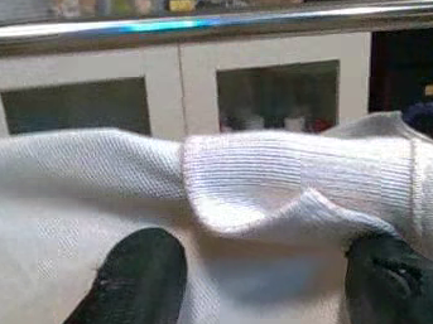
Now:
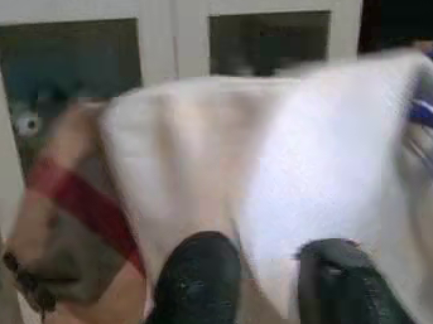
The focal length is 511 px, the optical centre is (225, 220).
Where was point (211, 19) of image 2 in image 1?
[218, 73]
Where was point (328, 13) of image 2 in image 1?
[337, 62]
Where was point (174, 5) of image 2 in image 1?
[181, 63]
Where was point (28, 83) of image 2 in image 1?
hidden
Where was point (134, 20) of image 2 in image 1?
[142, 78]
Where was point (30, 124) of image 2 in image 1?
hidden
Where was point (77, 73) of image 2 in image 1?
hidden
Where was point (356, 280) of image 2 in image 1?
on the gripper
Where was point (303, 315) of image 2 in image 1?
on the gripper
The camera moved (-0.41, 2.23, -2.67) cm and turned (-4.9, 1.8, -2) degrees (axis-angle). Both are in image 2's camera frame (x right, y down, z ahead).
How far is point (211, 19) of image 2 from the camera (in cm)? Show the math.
Match in image 1: (218, 73)
Lens distortion: small
With the camera's turn undone = (218, 73) rotated by (4.9, -1.8, 2) degrees = (208, 24)
Shift in y = 24 - 19 = 5 px, too small to triangulate
Estimated depth ≈ 90.5 cm
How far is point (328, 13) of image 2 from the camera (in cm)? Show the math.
Match in image 1: (337, 62)
Lens distortion: small
With the camera's turn undone = (337, 62) rotated by (4.9, -1.8, 2) degrees = (330, 18)
Shift in y = 18 - 13 = 5 px, too small to triangulate
Estimated depth ≈ 91.3 cm
